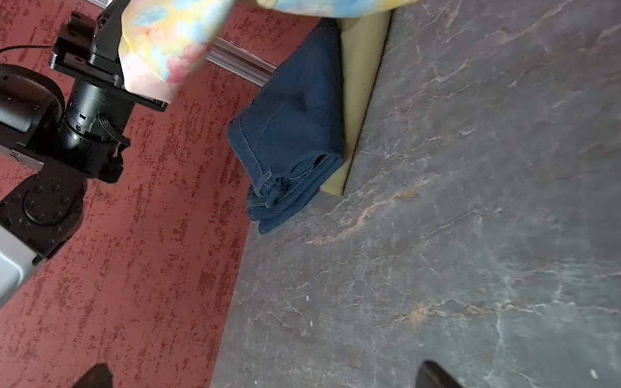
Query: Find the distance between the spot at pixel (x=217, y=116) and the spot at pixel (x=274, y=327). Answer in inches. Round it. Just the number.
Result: 16
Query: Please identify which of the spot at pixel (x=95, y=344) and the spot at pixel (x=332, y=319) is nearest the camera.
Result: spot at pixel (x=332, y=319)
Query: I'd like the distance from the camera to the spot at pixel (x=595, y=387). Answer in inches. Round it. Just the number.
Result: 8
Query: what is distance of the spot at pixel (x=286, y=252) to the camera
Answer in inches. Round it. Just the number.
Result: 19
